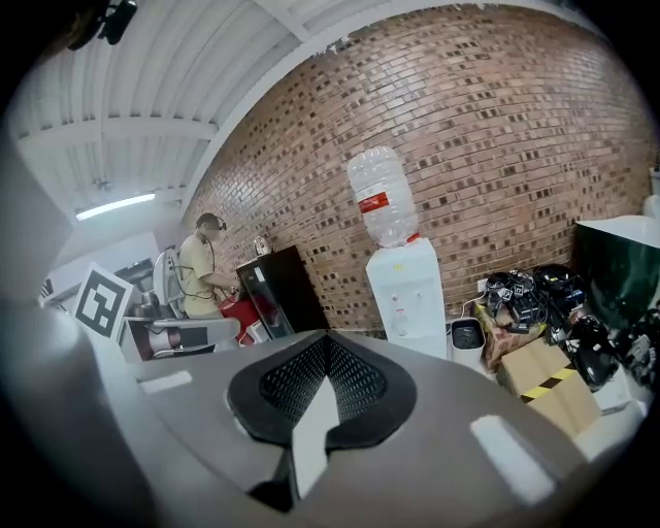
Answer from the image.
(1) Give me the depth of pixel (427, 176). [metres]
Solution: 0.756
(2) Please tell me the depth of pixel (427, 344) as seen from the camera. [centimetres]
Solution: 65.3
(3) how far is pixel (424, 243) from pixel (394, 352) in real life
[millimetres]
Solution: 670
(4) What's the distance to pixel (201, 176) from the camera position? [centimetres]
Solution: 171.7
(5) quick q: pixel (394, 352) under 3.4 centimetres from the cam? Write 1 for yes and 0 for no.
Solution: 0
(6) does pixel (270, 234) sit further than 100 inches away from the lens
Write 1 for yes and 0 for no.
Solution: 0
